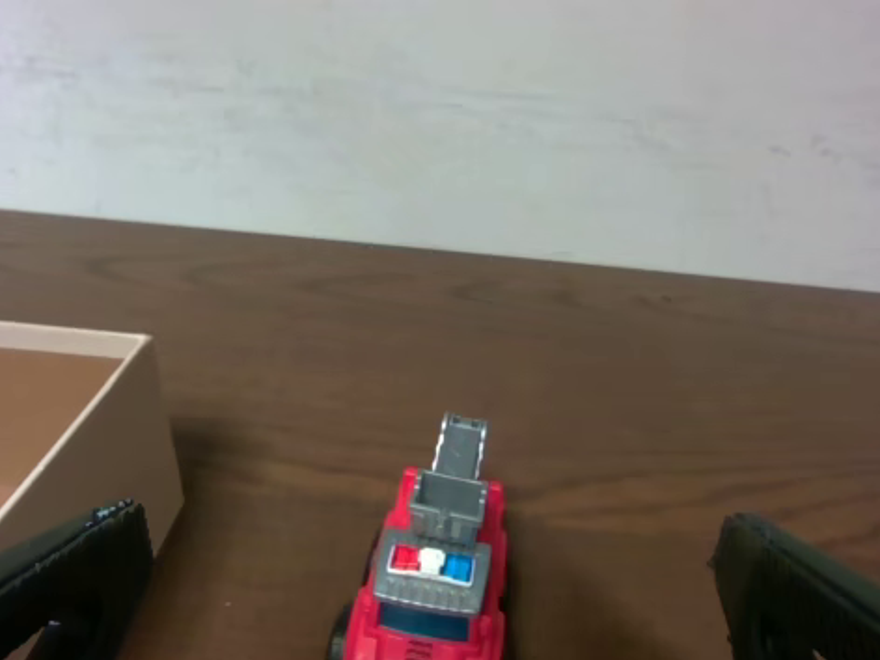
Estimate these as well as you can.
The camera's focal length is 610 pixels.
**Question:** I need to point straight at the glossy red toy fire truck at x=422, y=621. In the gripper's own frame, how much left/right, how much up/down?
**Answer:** Left 0.2 centimeters, then down 10.8 centimeters

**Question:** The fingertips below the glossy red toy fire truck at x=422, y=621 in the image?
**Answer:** Nope

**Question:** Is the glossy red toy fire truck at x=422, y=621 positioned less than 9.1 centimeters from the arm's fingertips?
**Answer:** Nope

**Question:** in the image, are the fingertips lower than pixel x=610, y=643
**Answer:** Nope

